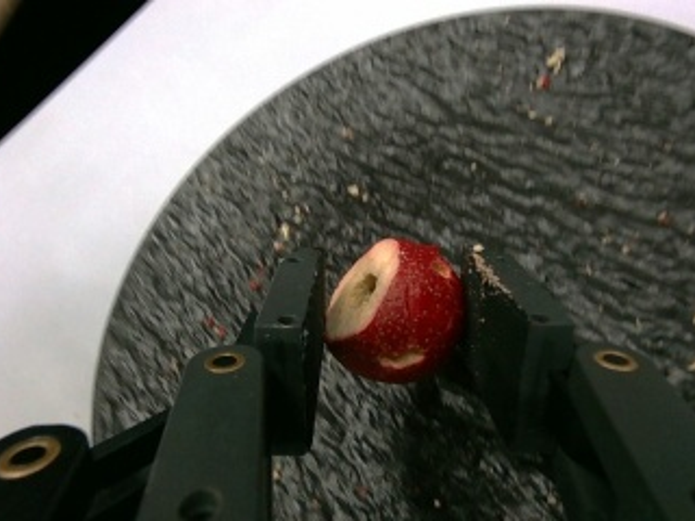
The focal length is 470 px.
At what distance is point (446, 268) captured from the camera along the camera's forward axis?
0.327 ft

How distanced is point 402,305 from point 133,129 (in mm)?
283

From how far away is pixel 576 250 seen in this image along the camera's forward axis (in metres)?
0.121

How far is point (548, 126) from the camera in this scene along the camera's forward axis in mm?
142

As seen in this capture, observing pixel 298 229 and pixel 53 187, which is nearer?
pixel 298 229

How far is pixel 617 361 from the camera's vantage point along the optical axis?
6.6 cm

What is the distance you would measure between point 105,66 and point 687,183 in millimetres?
429

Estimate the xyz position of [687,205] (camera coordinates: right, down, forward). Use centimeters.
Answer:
(8.1, -1.3, 10.9)

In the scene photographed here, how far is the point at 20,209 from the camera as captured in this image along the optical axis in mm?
321

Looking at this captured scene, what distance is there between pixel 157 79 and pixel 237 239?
0.725 ft

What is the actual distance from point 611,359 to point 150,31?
437 mm

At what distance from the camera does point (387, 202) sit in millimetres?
161

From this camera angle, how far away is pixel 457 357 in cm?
12.2

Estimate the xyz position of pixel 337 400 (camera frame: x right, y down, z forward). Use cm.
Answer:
(-0.3, 3.9, 13.1)

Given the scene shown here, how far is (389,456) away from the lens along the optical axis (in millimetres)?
115

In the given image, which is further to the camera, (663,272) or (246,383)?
(663,272)
